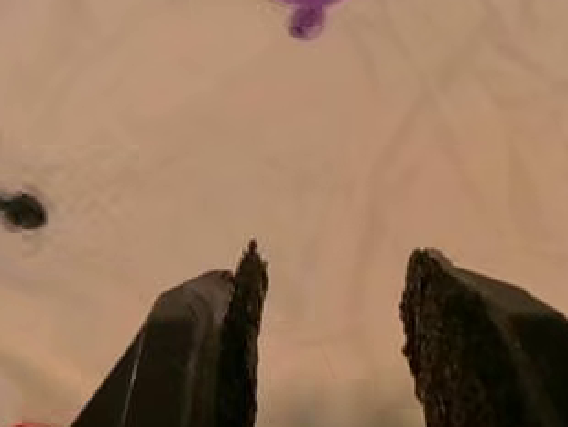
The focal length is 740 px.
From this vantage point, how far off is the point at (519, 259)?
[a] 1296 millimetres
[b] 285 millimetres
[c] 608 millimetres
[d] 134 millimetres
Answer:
[b]
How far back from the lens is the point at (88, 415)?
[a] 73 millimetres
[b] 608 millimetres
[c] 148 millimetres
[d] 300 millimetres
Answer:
[a]
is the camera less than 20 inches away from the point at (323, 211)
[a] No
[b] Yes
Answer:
[b]
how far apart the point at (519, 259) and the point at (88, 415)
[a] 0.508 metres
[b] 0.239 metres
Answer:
[b]
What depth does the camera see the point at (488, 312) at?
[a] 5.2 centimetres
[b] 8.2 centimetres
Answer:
[b]
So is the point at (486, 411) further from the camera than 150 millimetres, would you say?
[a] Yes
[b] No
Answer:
[b]
